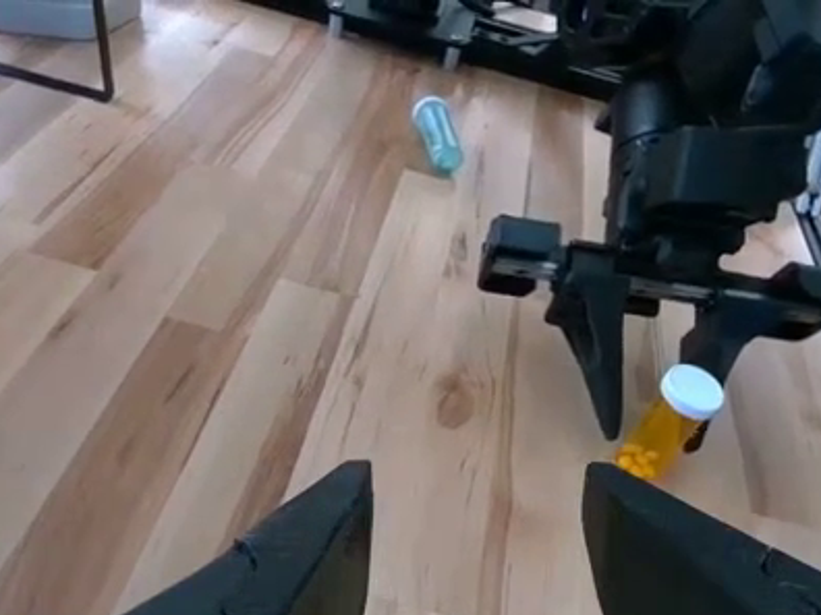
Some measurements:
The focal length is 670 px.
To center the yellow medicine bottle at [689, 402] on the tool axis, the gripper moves 101 mm right and 53 mm down.
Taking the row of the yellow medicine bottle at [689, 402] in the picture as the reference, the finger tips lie below it.
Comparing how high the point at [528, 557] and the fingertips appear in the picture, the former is lower.
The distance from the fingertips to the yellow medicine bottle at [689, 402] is 206 mm.
